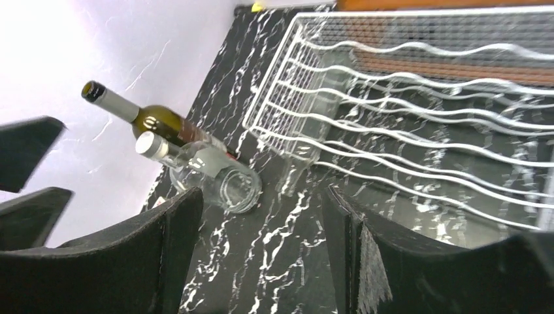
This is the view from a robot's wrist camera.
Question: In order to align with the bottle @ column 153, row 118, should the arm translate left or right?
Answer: left

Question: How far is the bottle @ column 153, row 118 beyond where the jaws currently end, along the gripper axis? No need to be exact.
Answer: 24cm

